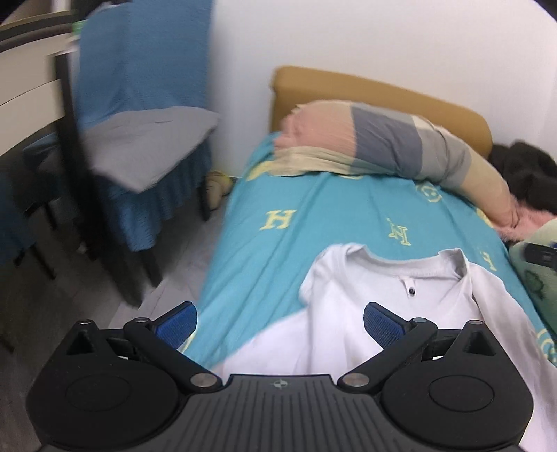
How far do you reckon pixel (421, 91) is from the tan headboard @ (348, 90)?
36.0 centimeters
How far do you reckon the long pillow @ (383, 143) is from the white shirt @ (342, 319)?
37.3 centimeters
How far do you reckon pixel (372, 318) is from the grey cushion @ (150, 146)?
54.0 centimeters
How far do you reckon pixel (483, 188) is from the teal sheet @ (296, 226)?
43.4 centimeters
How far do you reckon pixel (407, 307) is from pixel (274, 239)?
16.1 centimeters
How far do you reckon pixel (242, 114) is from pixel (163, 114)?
51.5 centimeters
